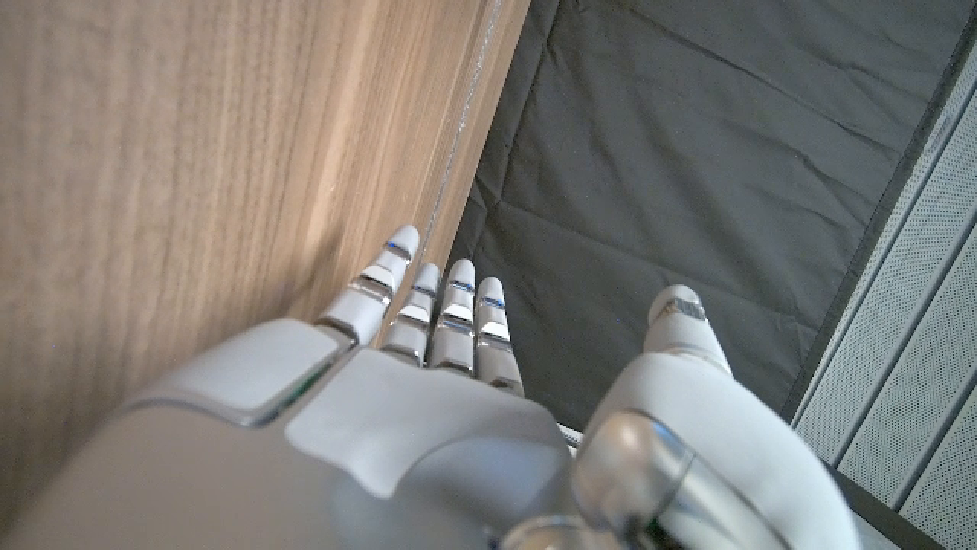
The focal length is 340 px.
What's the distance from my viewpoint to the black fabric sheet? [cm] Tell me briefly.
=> I'd say 66.4 centimetres.
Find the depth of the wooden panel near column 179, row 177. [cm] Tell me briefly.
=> Approximately 9.4 centimetres.
